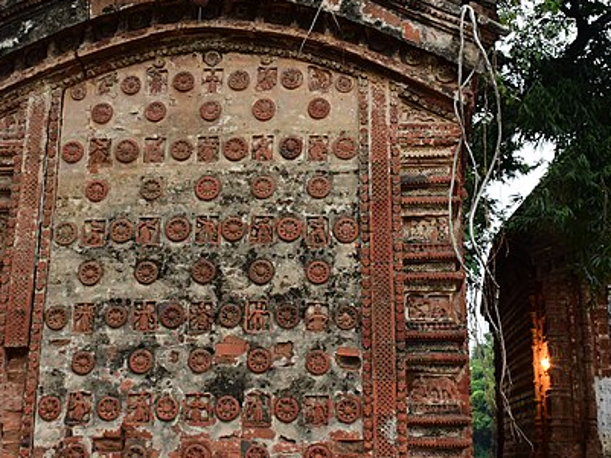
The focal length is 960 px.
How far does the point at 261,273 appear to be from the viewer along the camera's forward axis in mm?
5628

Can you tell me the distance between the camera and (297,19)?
5.93m

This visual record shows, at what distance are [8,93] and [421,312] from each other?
294 centimetres

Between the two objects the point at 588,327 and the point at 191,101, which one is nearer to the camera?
the point at 191,101

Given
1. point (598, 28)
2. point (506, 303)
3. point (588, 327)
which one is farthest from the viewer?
point (506, 303)

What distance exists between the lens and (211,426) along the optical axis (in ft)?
17.8

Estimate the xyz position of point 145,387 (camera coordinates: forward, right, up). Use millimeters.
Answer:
(5521, -902, -890)

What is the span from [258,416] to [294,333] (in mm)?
493

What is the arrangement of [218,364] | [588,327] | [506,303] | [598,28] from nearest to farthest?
[218,364] → [598,28] → [588,327] → [506,303]

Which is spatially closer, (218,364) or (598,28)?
(218,364)

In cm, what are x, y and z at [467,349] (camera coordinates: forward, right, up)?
(544, 90, -67)

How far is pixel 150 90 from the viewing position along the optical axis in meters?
6.03

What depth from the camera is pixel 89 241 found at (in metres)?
5.81

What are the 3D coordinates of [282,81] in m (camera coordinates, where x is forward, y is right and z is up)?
(5.94, -0.14, 0.92)

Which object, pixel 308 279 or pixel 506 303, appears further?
pixel 506 303

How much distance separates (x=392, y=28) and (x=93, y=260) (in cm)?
226

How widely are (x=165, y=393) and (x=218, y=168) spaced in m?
1.37

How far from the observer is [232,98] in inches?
234

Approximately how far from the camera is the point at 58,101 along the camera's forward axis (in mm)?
6076

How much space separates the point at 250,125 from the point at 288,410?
5.67ft

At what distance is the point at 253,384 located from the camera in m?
5.46

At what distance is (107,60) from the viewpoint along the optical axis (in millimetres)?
6069

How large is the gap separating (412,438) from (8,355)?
236cm
